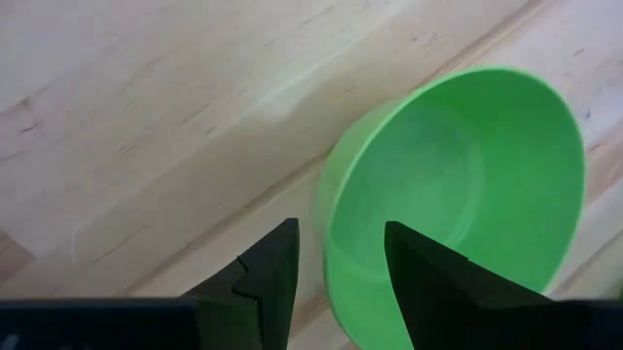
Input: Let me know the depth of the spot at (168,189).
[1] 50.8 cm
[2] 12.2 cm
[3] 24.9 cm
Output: 2
